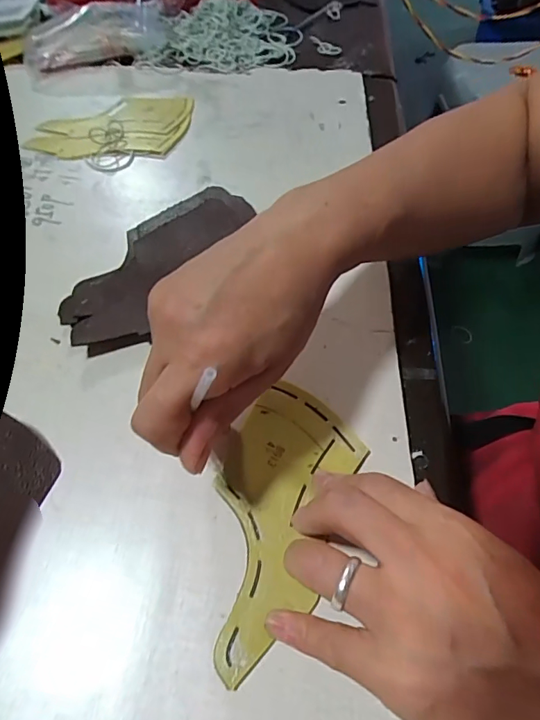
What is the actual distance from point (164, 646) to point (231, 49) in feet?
1.93

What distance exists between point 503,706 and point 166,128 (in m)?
0.49

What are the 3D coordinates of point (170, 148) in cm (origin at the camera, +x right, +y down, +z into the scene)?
(-9.4, -19.9, 42.8)

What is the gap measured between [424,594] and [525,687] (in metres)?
0.04

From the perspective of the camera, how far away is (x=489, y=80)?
1163mm

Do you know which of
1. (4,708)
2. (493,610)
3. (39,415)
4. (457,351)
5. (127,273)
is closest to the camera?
(493,610)

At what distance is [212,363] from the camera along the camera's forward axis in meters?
0.18

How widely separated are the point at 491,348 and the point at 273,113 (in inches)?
39.24

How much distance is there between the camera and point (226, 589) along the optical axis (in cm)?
22.6

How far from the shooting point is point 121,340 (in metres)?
0.30

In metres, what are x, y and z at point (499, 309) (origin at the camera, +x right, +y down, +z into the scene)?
(0.602, -0.134, 1.196)

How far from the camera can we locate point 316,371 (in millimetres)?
296

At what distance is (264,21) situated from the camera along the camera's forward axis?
0.58m

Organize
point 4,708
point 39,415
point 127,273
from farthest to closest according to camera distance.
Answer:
point 127,273 > point 39,415 > point 4,708

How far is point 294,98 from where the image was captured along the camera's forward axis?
1.562 ft

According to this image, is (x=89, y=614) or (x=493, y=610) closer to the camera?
(x=493, y=610)

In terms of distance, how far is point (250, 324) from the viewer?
0.625 feet

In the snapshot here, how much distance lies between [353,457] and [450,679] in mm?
117

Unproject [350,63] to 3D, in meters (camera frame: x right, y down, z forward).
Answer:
(0.094, -0.347, 0.532)

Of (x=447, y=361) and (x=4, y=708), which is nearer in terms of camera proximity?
(x=4, y=708)

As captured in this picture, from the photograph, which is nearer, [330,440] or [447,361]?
[330,440]

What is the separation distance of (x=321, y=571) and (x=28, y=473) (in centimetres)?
17.4

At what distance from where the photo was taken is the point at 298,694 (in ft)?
0.66
